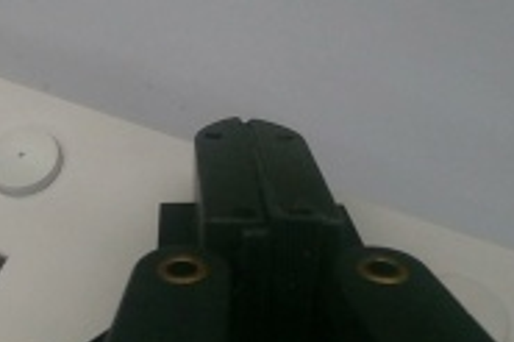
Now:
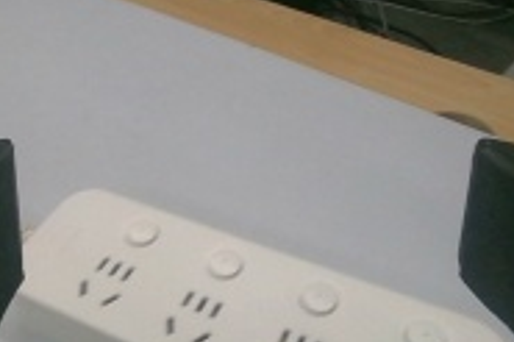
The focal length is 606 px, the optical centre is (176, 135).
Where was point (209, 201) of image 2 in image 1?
[37, 26]
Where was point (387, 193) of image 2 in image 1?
[352, 7]
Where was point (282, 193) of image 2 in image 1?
[169, 9]
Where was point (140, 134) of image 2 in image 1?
out of view
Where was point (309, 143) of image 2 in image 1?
out of view
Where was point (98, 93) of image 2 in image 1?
out of view
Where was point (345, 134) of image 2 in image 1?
out of view
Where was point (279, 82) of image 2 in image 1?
out of view
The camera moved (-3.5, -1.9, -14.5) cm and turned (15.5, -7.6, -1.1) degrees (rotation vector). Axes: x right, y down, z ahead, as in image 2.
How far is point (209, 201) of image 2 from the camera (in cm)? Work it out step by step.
Same point in image 1: (37, 26)
Lens distortion: small
Without the rotation = (37, 26) rotated by (-15.5, 7.6, 1.1) degrees = (122, 190)
Shift in x = 122 - 209 = -87 px
Pixels from centre = 122 - 176 = -54 px
Depth = (focal length * move right - pixels from centre * move ahead) / shift = (606 * (-3.5) - (-54) * (-14.5)) / (-87) = (-2121 - 783) / (-87) = -2904 / (-87) = 33.4 cm
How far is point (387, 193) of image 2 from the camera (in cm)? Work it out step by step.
Same point in image 1: (352, 7)
Lens distortion: small
Without the rotation = (352, 7) rotated by (-15.5, 7.6, 1.1) degrees = (440, 175)
Shift in x = 440 - 387 = 53 px
Pixels from centre = 440 - 176 = 264 px
Depth = (focal length * move right - pixels from centre * move ahead) / shift = (606 * (-3.5) - 264 * (-14.5)) / 53 = (-2121 - (-3828)) / 53 = 1707 / 53 = 32.2 cm
